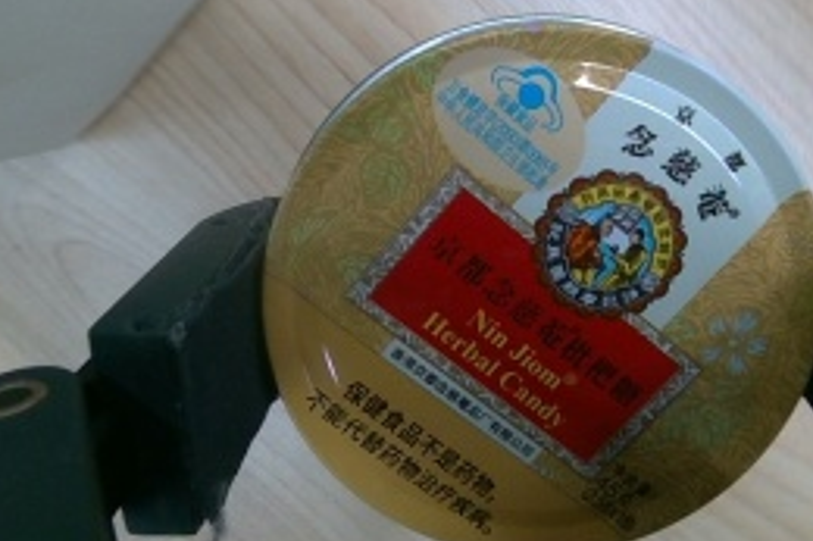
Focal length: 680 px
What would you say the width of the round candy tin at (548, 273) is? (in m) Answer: It measures about 0.064 m.
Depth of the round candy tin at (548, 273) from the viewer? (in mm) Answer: Its depth is about 76 mm.
